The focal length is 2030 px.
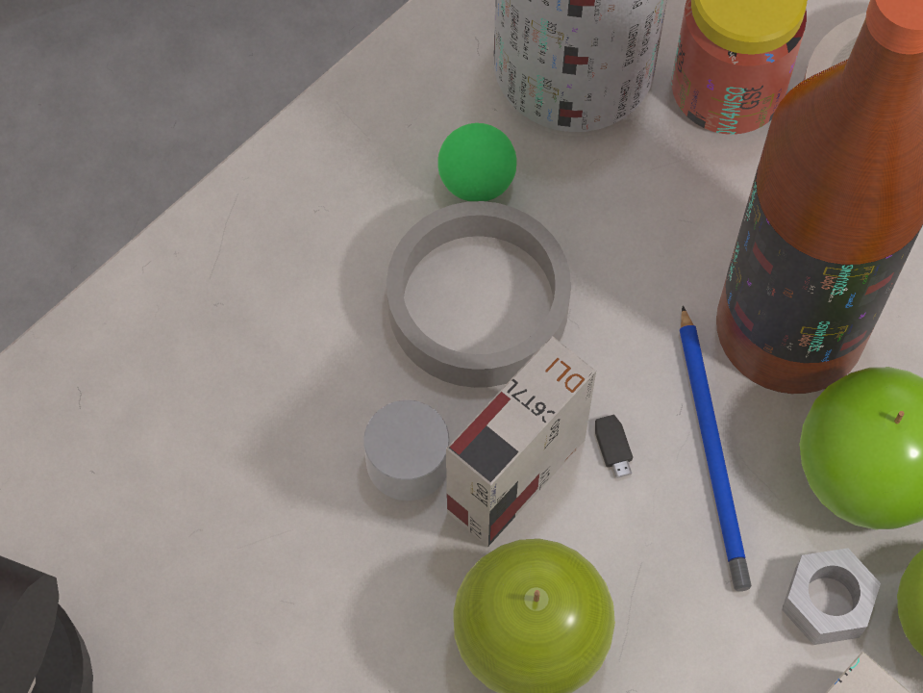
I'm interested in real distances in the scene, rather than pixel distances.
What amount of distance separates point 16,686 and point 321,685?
0.159 m

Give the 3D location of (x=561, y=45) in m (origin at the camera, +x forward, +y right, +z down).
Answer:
(0.984, 0.049, -0.146)

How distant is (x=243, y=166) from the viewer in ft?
3.471

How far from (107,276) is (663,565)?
0.317 metres

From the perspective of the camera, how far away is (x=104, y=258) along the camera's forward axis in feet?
6.829

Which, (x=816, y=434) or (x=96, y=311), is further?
(x=96, y=311)

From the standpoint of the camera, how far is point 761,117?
1.051m

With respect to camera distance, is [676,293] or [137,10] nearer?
[676,293]

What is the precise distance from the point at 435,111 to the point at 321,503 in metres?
0.224

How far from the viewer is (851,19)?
106.5 cm

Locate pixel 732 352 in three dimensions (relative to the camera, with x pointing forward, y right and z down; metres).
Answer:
(1.006, 0.134, 0.003)

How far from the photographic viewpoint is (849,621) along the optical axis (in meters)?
0.942

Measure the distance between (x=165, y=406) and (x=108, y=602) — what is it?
0.102m

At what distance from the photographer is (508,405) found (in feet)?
2.978

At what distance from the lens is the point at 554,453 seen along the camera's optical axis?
95.9cm

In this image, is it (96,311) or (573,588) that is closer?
(573,588)

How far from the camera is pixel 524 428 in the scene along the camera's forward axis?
2.964ft
